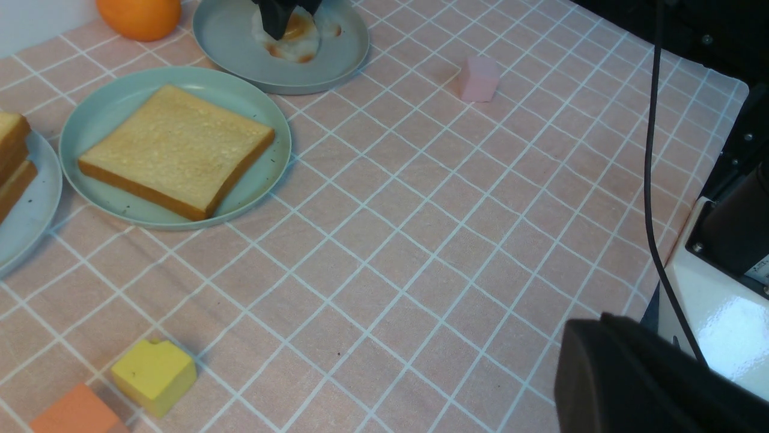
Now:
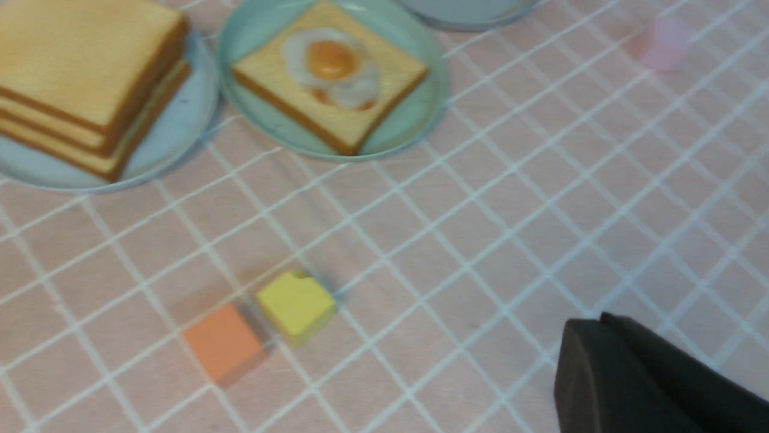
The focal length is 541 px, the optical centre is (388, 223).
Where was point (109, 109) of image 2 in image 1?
out of view
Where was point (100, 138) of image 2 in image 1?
out of view
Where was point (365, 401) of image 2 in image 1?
out of view
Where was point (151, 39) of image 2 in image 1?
out of view
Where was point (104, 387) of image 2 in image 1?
out of view
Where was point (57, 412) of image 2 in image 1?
out of view
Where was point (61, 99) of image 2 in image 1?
out of view
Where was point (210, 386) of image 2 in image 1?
out of view
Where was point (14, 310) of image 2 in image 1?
out of view
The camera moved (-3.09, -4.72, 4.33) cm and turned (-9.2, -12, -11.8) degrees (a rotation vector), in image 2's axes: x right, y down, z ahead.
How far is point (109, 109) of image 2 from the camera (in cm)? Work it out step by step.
In image 1: out of view, so can't triangulate
Depth ≈ 36.5 cm
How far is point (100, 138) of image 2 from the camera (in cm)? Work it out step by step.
In image 1: out of view, so can't triangulate
Depth ≈ 36.7 cm
